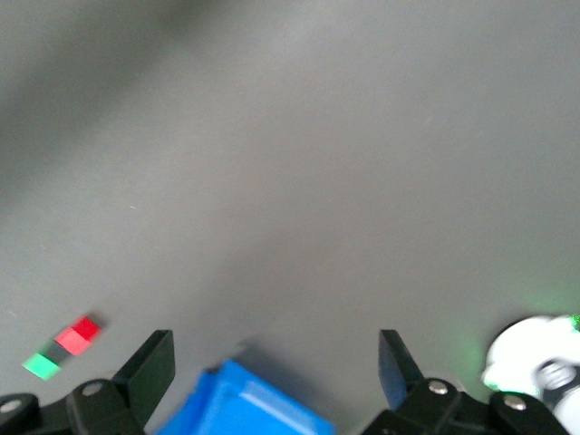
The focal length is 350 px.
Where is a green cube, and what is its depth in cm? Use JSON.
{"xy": [39, 364], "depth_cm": 56.0}
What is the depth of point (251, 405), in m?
0.58
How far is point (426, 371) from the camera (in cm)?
68.3
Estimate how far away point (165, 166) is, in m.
0.50
